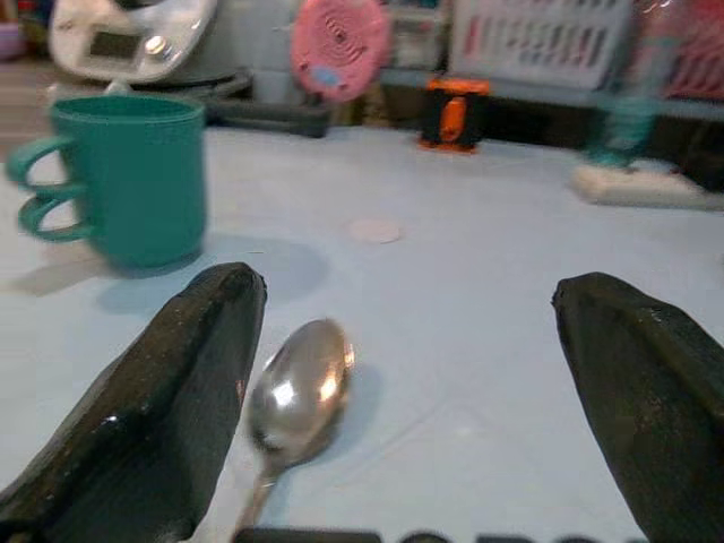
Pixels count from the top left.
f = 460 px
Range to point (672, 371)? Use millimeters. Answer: approximately 64 mm
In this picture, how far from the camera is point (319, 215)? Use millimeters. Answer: approximately 379 mm
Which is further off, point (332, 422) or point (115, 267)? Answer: point (115, 267)
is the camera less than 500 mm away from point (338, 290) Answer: yes
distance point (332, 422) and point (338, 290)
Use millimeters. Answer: approximately 115 mm
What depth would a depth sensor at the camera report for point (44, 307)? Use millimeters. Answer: approximately 245 mm
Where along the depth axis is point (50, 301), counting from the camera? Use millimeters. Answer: approximately 249 mm
